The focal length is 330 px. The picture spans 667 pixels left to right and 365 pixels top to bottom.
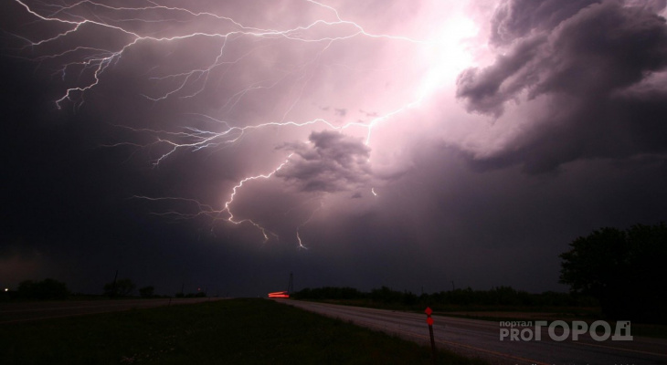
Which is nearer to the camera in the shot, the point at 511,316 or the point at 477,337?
the point at 477,337

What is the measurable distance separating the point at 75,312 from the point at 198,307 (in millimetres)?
19993

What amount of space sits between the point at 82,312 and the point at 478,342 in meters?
26.5

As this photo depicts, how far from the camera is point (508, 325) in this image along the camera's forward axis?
2059 cm

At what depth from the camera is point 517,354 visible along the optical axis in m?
9.71

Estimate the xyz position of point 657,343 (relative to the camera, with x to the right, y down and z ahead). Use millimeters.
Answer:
(12140, 6044, 12258)

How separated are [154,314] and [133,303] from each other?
23958 mm

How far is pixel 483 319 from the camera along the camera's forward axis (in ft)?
87.7

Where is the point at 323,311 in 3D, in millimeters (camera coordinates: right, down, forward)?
(-1049, 14133, 35750)

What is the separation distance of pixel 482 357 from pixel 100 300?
192 ft

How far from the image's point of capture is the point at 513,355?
9.57 metres

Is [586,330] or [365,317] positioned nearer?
[586,330]

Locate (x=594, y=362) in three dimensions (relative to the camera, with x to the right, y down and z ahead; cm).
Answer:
(665, 460, 834)

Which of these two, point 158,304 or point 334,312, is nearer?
point 334,312

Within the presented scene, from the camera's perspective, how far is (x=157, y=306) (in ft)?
132

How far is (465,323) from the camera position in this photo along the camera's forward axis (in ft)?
72.1

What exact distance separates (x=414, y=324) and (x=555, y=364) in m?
14.0

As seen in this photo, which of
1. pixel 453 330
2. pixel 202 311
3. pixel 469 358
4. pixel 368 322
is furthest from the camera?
pixel 202 311

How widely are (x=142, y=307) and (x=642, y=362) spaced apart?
41580 mm

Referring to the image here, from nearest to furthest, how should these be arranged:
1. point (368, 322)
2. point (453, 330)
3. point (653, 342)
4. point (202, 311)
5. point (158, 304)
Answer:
point (653, 342), point (453, 330), point (368, 322), point (202, 311), point (158, 304)

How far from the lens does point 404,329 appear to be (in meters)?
17.6

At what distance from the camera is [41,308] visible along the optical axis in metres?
24.9

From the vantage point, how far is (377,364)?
8117 mm
